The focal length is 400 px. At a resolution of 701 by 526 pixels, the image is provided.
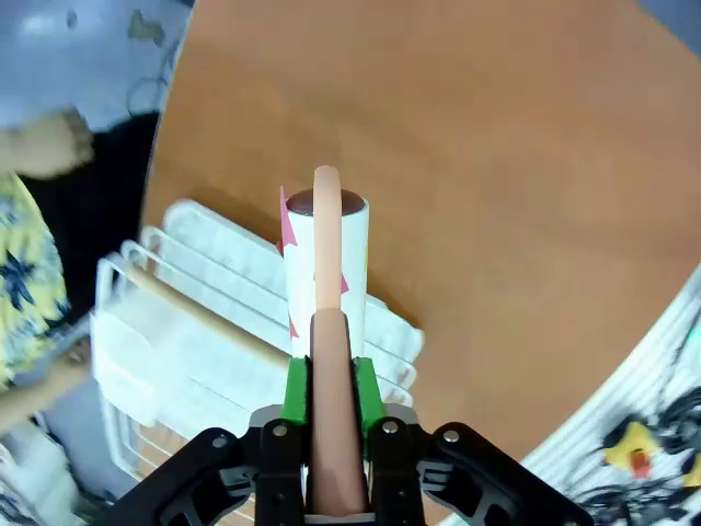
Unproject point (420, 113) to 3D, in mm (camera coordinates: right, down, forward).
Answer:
(59, -134, 320)

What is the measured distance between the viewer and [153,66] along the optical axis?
3.543 ft

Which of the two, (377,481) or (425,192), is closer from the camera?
(377,481)

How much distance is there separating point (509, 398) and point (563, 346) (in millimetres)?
98

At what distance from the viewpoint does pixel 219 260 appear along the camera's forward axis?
447 millimetres

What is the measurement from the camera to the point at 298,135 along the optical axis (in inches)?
13.98

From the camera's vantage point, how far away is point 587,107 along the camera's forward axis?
278mm

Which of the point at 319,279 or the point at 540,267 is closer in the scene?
the point at 319,279

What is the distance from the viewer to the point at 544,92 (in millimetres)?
283

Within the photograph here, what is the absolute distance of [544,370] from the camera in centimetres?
41.1

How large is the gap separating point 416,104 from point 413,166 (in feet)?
0.182

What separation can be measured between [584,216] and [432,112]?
0.169m

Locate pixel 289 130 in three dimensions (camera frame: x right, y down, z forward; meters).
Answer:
(-0.058, -0.131, 0.355)

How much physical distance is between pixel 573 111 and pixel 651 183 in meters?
0.104

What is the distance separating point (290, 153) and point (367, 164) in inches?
2.95

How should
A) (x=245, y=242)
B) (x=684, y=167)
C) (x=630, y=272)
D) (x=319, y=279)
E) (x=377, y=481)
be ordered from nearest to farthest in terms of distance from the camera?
1. (x=377, y=481)
2. (x=319, y=279)
3. (x=684, y=167)
4. (x=630, y=272)
5. (x=245, y=242)

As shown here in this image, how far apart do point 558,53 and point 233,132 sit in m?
0.309

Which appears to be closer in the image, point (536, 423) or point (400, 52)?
point (400, 52)

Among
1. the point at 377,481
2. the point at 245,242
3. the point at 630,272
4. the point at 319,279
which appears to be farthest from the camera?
the point at 245,242

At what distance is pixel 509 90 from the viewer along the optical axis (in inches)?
11.45

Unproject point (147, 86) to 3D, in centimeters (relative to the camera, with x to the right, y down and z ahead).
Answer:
(-68.7, -61.8, 111.5)

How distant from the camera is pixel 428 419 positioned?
0.490 metres

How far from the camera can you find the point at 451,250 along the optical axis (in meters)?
0.374
